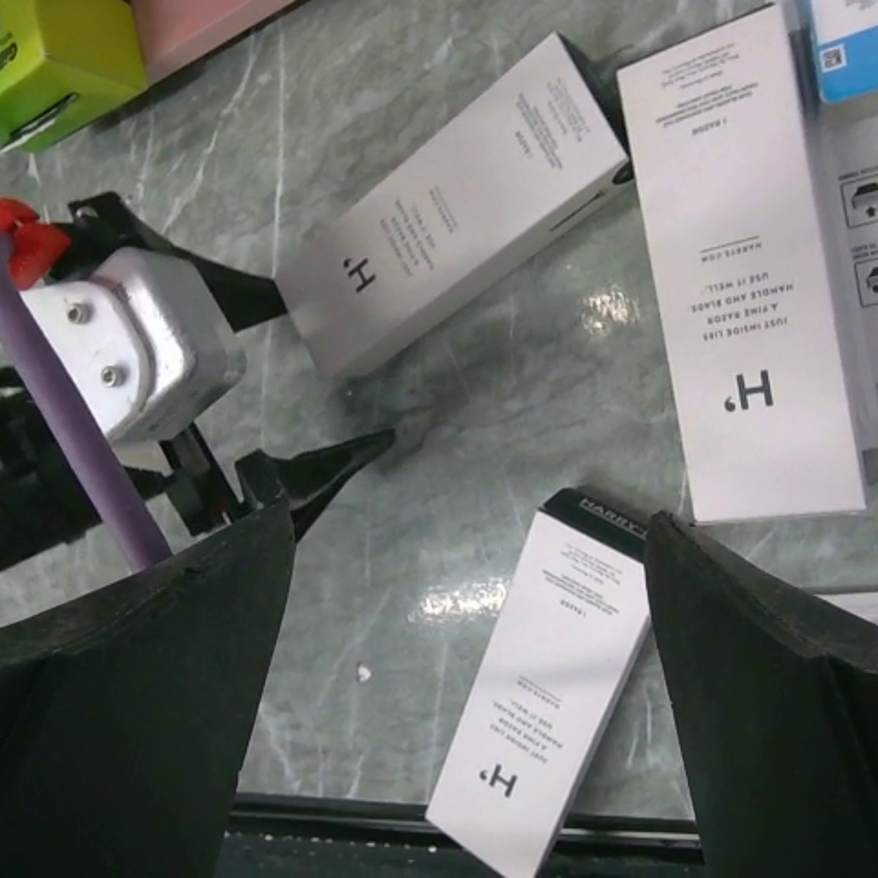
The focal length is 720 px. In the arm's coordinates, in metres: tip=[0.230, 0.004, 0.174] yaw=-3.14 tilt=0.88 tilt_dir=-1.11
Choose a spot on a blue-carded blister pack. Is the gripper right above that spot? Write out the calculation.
Blue-carded blister pack: pixel (871, 44)
Where the gripper would land: (670, 439)
Offset right in the image ≈ 0.066 m
Offset up in the image ≈ 0.133 m
Image right, in the arm's axes = (cos(yaw), sin(yaw)) = (cos(-3.14), sin(-3.14)) = (-1.000, -0.002)
Image up, in the arm's axes = (-sin(yaw), cos(yaw)) = (0.002, -1.000)
Move = offset right × image right + offset up × image up = 0.066 × (-1.000, -0.002) + 0.133 × (0.002, -1.000) = (-0.066, -0.133) m
Goal = tip + move = (0.230, 0.004) + (-0.066, -0.133) = (0.164, -0.129) m
Length of the move = √((-0.066)² + (-0.133)²) = 0.148 m
Lined up (within 0.02 m)? 0.148 ≥ 0.02, so no
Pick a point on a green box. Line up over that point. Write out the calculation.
Green box: pixel (19, 72)
Where the gripper would land: (670, 439)
Offset right in the image ≈ -0.281 m
Offset up in the image ≈ 0.162 m
Image right, in the arm's axes = (cos(yaw), sin(yaw)) = (cos(-3.14), sin(-3.14)) = (-1.000, -0.002)
Image up, in the arm's axes = (-sin(yaw), cos(yaw)) = (0.002, -1.000)
Move = offset right × image right + offset up × image up = -0.281 × (-1.000, -0.002) + 0.162 × (0.002, -1.000) = (0.281, -0.161) m
Goal = tip + move = (0.230, 0.004) + (0.281, -0.161) = (0.511, -0.157) m
Length of the move = √(0.281² + (-0.161)²) = 0.324 m
Lined up before moving (within 0.02 m)? 0.324 ≥ 0.02, so no
